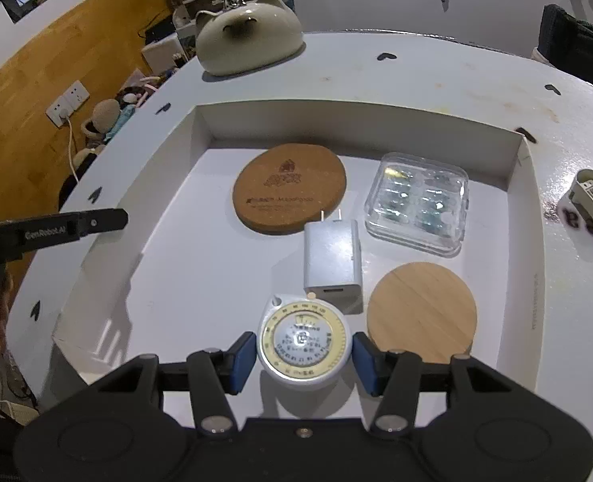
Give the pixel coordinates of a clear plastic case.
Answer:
(418, 201)

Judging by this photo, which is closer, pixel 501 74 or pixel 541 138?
pixel 541 138

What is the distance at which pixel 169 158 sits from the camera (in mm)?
276

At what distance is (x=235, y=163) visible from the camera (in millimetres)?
290

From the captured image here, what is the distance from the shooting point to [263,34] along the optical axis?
36.2 centimetres

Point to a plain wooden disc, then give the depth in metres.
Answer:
(422, 308), 0.158 metres

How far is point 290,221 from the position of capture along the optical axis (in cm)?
22.3

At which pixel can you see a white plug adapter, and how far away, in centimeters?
(333, 259), 18.1 centimeters

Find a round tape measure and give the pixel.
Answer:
[303,345]

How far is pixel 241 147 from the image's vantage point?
0.30 metres

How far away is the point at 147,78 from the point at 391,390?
1.24 metres

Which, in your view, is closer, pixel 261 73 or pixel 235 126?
pixel 235 126

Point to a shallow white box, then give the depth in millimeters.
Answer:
(203, 126), 303 millimeters

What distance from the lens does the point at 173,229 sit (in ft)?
0.87

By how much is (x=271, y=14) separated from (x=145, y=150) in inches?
10.60

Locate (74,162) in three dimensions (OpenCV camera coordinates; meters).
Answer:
(-0.693, -0.259, 0.717)

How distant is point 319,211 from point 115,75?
1139 mm

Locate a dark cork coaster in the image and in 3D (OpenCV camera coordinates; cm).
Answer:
(291, 188), at (-0.5, -4.3, 24.1)

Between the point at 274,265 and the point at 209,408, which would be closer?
the point at 209,408

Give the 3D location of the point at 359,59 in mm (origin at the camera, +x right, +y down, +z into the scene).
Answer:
(86, -261, 363)

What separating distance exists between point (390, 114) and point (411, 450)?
23.1 cm

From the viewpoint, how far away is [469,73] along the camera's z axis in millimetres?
305

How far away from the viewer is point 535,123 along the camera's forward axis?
0.778ft
